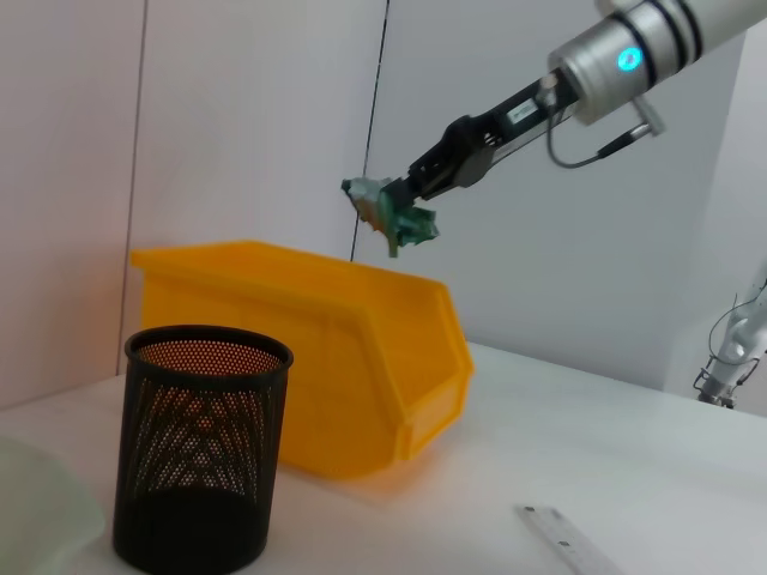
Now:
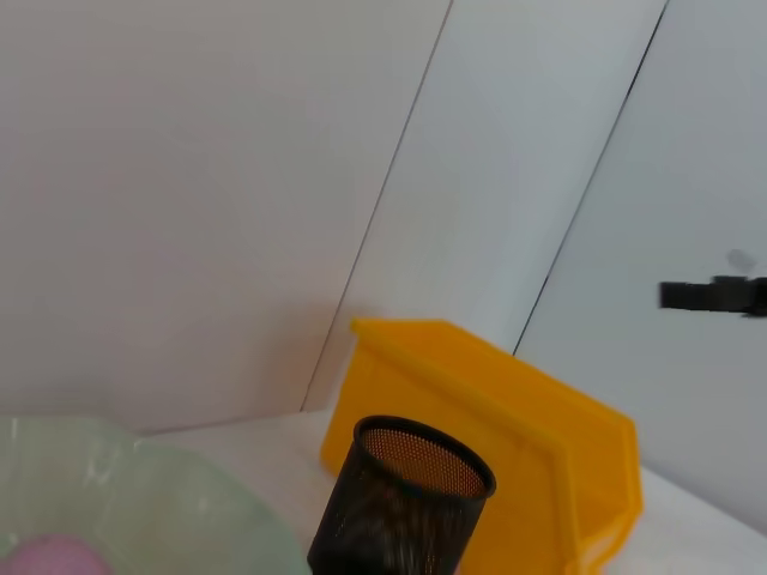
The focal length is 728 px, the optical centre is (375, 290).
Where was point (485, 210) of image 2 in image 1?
[268, 126]
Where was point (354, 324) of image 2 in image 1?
[134, 257]
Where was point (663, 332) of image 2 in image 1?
[474, 215]
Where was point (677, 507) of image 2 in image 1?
[522, 371]
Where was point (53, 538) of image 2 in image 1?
out of view
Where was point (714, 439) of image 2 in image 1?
[542, 301]
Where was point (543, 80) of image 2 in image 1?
out of view
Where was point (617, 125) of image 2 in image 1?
[385, 23]
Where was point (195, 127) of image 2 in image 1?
out of view
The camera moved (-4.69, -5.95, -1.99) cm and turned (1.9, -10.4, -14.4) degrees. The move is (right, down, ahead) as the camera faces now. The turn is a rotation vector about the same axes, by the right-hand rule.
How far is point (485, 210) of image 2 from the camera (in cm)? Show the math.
Match in image 1: (268, 126)
Lens distortion: small
Corrected for the turn = (268, 126) rotated by (-1.9, 10.4, 14.4) degrees = (440, 147)
Shift in y = 147 − 210 = -63 px
Pixels from centre = 147 − 290 = -143 px
Depth = (focal length × move down − pixels from centre × move ahead) / shift = (728 × (-5.95) − (-143) × (-1.99)) / (-63) = (-4331.6 − 284.57) / (-63) = -4616.17 / (-63) = 73.3 cm
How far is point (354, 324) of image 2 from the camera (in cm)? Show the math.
Match in image 1: (134, 257)
Lens distortion: small
Corrected for the turn = (134, 257) rotated by (-1.9, 10.4, 14.4) degrees = (285, 242)
Shift in y = 242 − 324 = -82 px
Pixels from centre = 242 − 290 = -48 px
Depth = (focal length × move down − pixels from centre × move ahead) / shift = (728 × (-5.95) − (-48) × (-1.99)) / (-82) = (-4331.6 − 95.52) / (-82) = -4427.12 / (-82) = 54.0 cm
